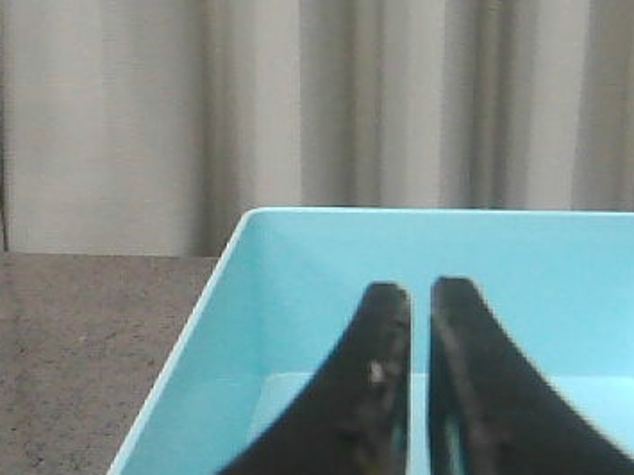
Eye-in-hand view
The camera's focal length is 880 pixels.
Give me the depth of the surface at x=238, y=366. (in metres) About 0.457 m
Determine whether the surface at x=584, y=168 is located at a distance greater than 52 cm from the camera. Yep
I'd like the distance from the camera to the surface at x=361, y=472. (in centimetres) About 7.0 cm
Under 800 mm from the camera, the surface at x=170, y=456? Yep
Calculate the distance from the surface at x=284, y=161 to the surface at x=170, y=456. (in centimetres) About 36.2 cm
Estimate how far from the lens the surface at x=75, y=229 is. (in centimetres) About 71.7 cm
